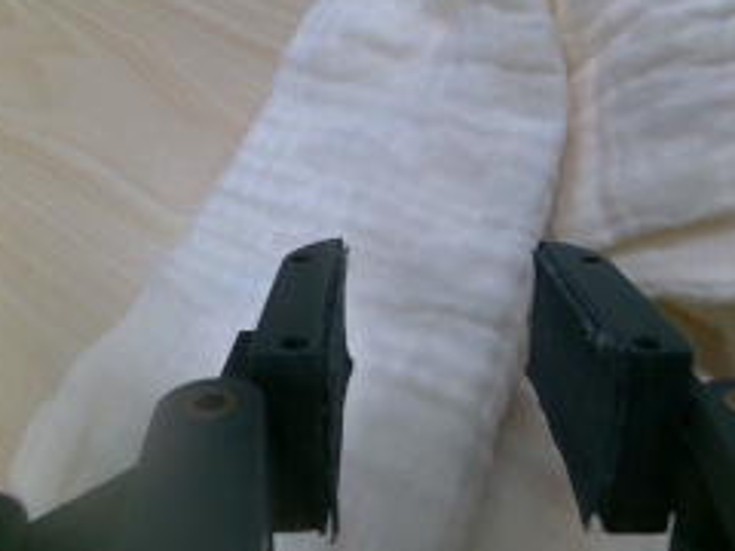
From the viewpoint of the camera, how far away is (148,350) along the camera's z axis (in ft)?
0.413

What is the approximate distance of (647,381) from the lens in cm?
7.0

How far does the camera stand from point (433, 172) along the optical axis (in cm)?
11.5

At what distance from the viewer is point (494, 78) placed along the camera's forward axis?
0.409 feet

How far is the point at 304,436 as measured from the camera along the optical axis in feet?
0.240

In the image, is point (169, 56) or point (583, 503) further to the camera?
point (169, 56)

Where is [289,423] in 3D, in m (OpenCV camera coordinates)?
(-0.008, 0.016, 0.073)

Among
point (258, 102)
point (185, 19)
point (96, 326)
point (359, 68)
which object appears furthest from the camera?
point (185, 19)

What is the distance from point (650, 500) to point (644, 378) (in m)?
0.015

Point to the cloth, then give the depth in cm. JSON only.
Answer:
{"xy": [681, 84], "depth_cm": 12.0}

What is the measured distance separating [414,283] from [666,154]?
5.4 cm

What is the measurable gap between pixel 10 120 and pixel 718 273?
0.680ft

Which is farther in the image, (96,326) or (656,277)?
(96,326)

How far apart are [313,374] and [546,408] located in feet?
0.123

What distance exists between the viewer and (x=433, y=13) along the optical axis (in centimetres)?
13.9

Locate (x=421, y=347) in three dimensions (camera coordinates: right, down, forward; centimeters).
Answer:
(0.8, 1.1, 10.2)

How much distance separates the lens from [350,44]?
149 millimetres

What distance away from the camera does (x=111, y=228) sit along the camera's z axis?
0.183m
